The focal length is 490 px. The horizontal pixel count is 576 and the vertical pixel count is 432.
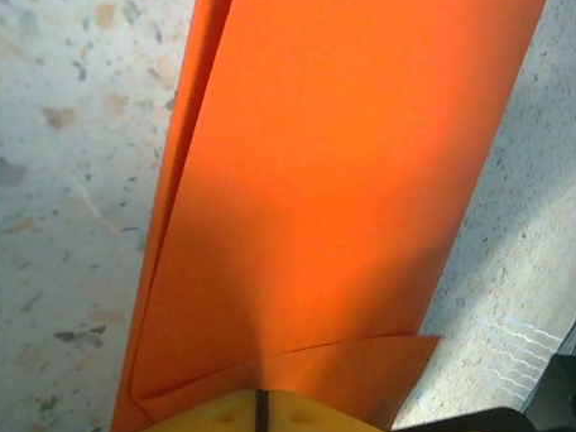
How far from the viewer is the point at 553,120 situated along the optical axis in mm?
203

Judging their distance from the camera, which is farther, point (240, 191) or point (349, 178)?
point (349, 178)

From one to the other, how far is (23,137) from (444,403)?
0.208 meters

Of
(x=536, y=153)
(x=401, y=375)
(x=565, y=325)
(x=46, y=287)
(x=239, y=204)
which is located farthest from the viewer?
(x=565, y=325)

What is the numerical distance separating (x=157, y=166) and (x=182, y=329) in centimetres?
2.6

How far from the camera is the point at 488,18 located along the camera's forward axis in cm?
12.1

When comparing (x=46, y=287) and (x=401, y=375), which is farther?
(x=401, y=375)

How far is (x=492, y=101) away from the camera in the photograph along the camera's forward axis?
13.9 centimetres

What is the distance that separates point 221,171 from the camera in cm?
6.9

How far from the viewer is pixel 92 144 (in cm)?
5.3

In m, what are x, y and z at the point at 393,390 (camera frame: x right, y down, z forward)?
(0.032, 0.054, 0.151)

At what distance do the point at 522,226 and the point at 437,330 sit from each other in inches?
3.05

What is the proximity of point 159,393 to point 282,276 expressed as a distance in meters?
0.028

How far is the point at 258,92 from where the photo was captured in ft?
0.228

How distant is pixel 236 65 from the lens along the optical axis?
6.5cm

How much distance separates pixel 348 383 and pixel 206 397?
0.051 m

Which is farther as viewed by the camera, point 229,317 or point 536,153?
point 536,153

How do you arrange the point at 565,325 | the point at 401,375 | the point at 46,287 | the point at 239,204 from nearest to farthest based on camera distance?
the point at 46,287
the point at 239,204
the point at 401,375
the point at 565,325

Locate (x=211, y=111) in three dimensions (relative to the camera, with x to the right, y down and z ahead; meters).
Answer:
(-0.010, -0.014, 0.064)

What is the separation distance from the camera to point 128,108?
2.16 inches

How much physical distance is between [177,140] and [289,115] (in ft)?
0.068

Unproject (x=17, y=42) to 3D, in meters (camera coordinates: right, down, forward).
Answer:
(-0.025, -0.016, 0.044)

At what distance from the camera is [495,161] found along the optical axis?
16.3 cm
